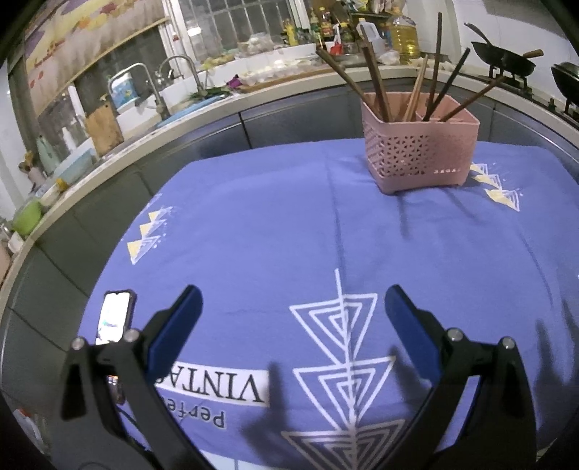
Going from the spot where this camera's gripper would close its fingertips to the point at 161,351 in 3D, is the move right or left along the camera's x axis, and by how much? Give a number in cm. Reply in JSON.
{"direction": "left", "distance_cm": 4.9}

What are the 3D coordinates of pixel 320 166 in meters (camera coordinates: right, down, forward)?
(0.045, -0.104, 0.363)

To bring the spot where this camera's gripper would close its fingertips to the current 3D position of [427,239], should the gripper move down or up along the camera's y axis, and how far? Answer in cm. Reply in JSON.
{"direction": "up", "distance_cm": 2.3}

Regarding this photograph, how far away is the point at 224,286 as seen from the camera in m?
0.235

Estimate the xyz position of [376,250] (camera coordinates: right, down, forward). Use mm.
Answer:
(89, 23, 227)

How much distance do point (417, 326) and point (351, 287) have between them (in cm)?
13.1

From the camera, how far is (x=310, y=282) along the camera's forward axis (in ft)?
0.715

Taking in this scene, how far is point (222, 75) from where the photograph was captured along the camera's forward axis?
2.899 feet

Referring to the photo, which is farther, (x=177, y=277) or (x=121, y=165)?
(x=121, y=165)

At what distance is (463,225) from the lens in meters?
0.220

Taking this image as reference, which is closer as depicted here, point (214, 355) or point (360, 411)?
point (360, 411)

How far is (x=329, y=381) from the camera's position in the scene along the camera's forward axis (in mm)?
149

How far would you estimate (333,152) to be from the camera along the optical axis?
1.307ft

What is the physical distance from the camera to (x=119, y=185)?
57.5 cm

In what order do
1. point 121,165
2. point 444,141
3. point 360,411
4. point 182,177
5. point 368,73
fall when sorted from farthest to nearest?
1. point 368,73
2. point 121,165
3. point 182,177
4. point 444,141
5. point 360,411

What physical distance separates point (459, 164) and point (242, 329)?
13.60 inches

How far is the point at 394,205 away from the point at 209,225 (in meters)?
0.261

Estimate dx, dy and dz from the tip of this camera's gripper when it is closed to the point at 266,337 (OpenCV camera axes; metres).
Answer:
(-0.025, 0.064, 0.056)

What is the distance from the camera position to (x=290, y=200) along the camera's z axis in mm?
315

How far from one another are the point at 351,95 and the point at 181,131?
576 mm

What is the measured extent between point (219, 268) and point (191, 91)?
3.432 feet

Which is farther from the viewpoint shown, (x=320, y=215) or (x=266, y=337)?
(x=320, y=215)

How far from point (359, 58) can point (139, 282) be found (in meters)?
1.064

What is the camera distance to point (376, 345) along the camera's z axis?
161mm

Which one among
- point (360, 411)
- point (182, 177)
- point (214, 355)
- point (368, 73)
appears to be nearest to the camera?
point (360, 411)

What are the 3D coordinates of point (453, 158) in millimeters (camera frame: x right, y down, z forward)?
(220, -97, 239)

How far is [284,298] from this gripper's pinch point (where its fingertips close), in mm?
88
